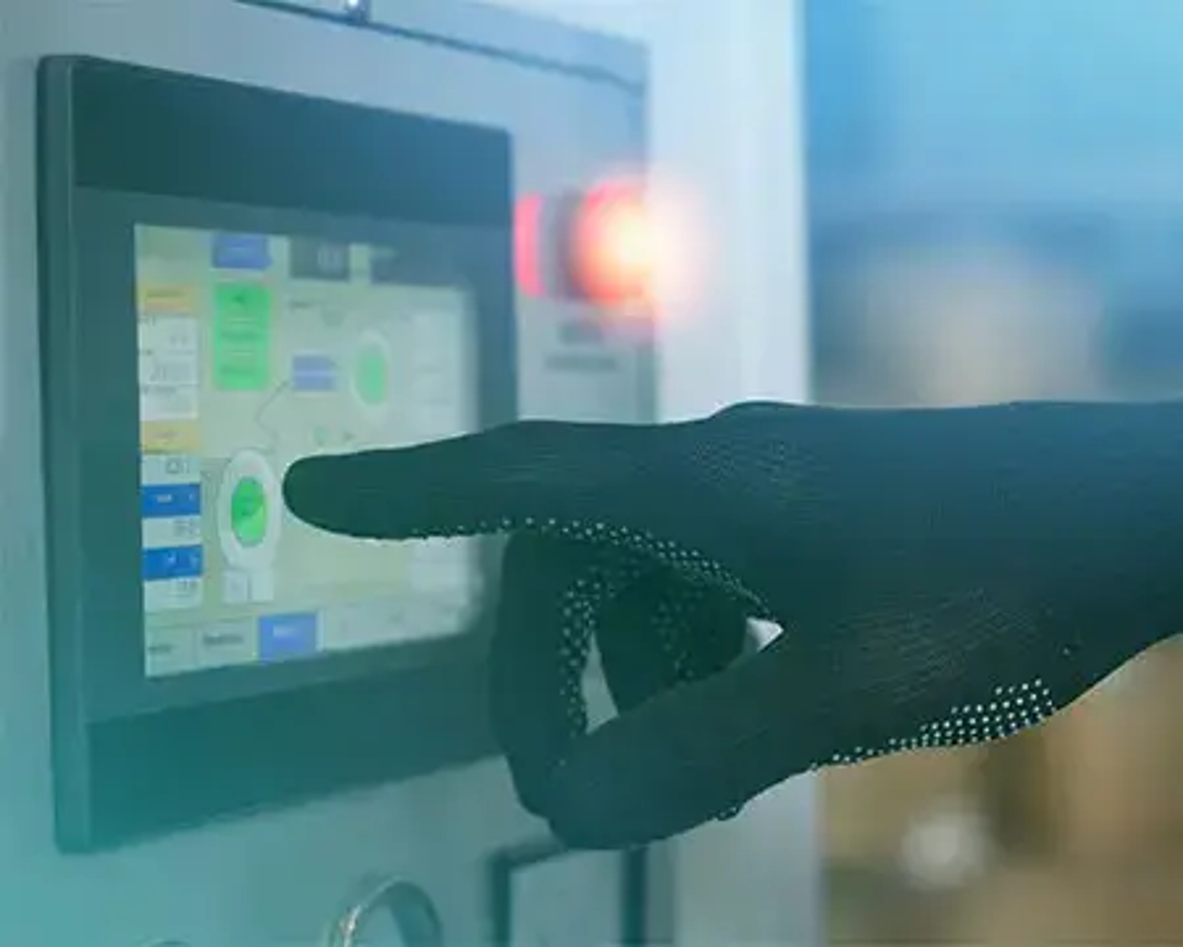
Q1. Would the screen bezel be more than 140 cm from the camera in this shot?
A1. No.

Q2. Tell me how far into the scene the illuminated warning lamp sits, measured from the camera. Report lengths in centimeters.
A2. 74.5 cm.

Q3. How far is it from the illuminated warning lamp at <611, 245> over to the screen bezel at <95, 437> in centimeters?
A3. 18.7 cm.

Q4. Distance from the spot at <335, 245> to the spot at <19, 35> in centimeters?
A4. 9.6 cm.

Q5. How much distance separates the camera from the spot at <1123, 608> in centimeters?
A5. 57.7 cm.

